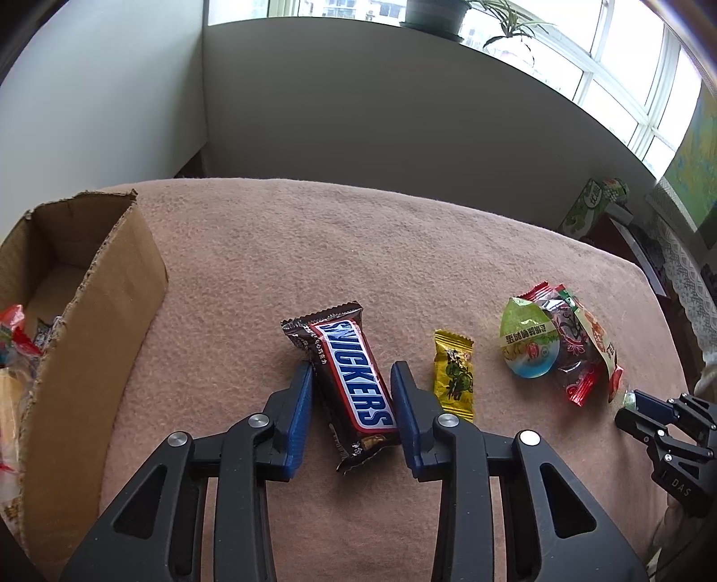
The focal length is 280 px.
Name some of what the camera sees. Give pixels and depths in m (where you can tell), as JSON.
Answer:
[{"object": "green jelly cup", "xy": [528, 344], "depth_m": 0.135}, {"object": "open cardboard box", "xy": [89, 340]}, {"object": "dark plum pack", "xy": [573, 349], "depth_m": 0.127}, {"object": "pink blanket", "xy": [358, 250], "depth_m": 0.180}, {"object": "yellow candy", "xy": [454, 372], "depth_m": 0.127}]

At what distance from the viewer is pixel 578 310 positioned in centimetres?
14.4

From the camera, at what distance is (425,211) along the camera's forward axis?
219 millimetres

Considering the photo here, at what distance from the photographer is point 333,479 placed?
0.325ft

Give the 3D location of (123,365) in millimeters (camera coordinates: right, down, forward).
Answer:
(-114, 33, 98)

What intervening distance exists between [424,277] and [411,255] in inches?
0.79

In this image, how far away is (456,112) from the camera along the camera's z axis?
19.31 inches

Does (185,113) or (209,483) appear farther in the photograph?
(185,113)

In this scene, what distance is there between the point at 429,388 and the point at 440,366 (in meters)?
0.013

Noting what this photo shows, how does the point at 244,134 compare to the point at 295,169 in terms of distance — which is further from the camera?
the point at 295,169

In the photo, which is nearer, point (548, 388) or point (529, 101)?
point (548, 388)

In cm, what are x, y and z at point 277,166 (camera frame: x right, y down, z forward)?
(-18.9, -32.7, 61.2)

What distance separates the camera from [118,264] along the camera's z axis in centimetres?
8.7

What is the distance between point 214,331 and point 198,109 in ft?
2.001

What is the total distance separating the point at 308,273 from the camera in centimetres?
16.3

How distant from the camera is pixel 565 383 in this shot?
0.126m

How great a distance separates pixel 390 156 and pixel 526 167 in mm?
383

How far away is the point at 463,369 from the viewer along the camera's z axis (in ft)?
0.423
